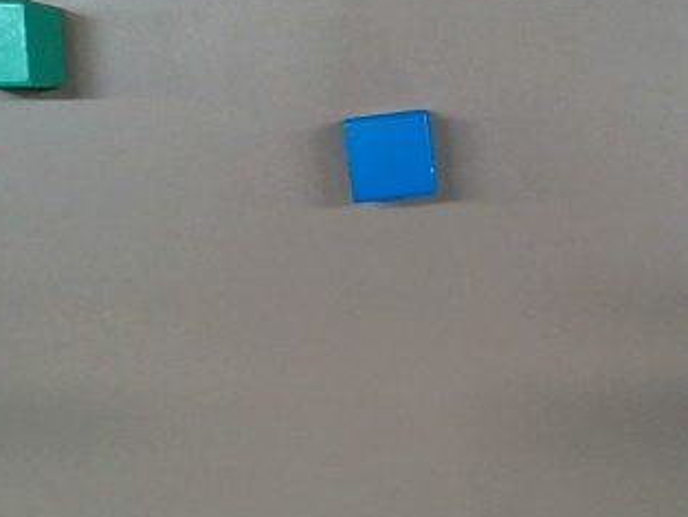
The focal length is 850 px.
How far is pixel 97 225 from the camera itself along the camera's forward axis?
1.886 ft

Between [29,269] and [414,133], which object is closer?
[414,133]

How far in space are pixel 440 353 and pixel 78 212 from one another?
258 mm

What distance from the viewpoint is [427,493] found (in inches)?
23.13

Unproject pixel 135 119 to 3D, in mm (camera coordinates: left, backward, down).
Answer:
(134, -559, -90)

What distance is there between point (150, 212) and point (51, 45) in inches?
4.70

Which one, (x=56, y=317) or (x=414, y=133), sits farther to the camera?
(x=56, y=317)

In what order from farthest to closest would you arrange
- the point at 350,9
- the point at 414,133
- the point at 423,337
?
the point at 423,337 > the point at 350,9 > the point at 414,133

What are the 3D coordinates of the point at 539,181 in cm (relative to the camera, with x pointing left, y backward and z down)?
(-12.6, -53.9, -4.9)

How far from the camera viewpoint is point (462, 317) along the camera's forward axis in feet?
1.842

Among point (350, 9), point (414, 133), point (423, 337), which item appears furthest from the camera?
point (423, 337)

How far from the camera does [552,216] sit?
543 millimetres

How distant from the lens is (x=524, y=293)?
55.4 centimetres

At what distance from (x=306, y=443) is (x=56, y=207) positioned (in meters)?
0.230

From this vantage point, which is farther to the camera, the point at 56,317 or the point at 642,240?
the point at 56,317

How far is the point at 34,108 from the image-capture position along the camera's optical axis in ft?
1.851

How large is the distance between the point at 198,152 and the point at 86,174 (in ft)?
0.251

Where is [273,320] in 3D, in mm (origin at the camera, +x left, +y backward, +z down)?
(46, -575, 41)

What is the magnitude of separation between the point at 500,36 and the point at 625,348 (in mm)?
220

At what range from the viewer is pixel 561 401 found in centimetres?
56.5

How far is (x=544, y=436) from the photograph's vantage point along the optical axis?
22.50 inches

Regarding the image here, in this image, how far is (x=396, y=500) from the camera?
0.591m

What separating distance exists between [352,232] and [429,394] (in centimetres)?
12.2
